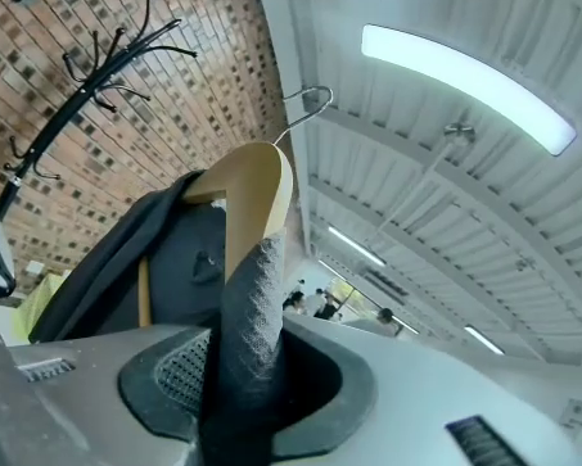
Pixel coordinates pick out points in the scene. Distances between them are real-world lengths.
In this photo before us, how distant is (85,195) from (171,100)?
0.841 m

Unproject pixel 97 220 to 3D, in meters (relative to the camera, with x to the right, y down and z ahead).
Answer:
(-1.336, -0.046, 0.952)

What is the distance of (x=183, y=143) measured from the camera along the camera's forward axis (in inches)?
47.19

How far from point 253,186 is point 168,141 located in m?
1.413

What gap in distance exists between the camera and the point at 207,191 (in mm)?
130

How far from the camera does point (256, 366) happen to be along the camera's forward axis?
0.253 ft

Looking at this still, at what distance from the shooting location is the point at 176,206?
14.6 cm

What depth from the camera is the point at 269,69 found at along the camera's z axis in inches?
55.18

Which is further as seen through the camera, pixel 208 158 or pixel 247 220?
pixel 208 158

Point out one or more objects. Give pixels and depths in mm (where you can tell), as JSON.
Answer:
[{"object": "metal hook", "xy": [330, 96]}, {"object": "coat rack", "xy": [90, 90], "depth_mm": 351}]

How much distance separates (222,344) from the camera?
8.4cm

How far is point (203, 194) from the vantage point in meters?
0.132

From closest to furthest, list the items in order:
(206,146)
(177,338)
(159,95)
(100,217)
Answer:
1. (177,338)
2. (159,95)
3. (100,217)
4. (206,146)

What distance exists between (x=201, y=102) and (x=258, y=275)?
1.510 m

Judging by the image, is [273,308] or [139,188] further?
[139,188]

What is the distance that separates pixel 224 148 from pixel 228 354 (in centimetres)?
182.5

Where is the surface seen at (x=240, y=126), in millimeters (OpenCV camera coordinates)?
(-443, -989, 1589)

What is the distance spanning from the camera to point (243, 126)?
162.2 centimetres
